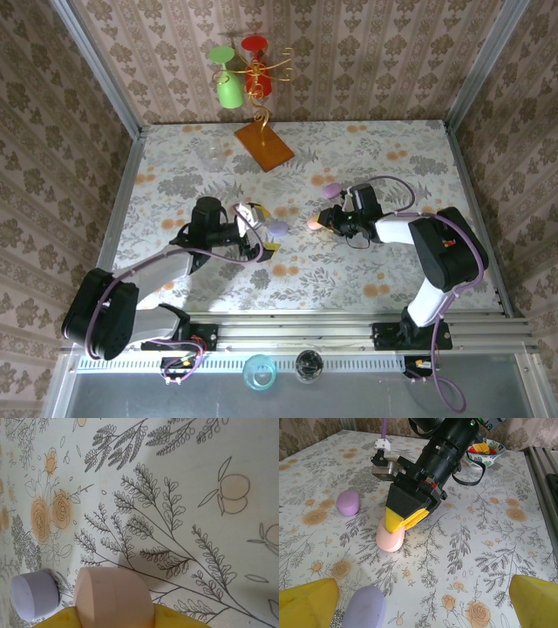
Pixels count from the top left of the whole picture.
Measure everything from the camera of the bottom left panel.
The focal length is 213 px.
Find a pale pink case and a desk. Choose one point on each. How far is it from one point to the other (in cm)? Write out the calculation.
Pale pink case: pixel (113, 617), depth ≈ 7.2 cm
Desk: pixel (197, 490), depth ≈ 8.2 cm
Gap across the image ≈ 5.6 cm
Depth gap = 8.2 - 7.2 = 1.0 cm
Total distance = sqrt(gap across the image^2 + depth gap^2) = sqrt(5.6^2 + 1.0^2) = 5.7 cm
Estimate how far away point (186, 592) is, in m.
0.09
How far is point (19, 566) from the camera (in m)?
0.26
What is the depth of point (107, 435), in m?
0.11
